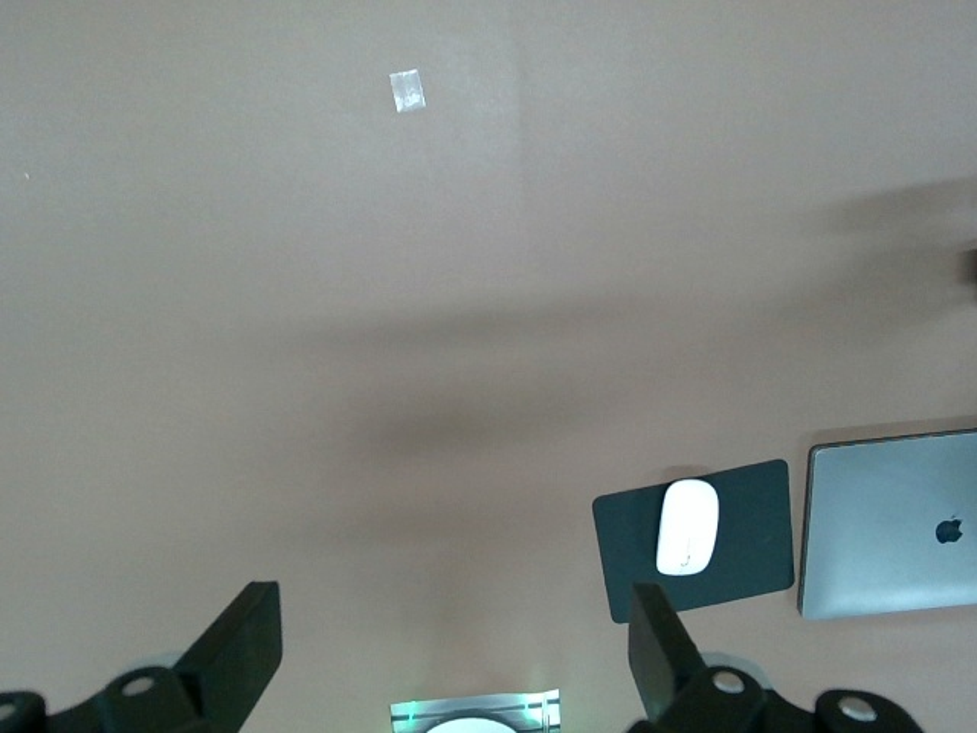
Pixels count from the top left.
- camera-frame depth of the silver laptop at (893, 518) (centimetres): 62.6
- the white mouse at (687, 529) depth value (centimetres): 60.7
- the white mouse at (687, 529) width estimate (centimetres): 5.9
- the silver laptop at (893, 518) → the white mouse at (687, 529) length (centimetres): 22.9
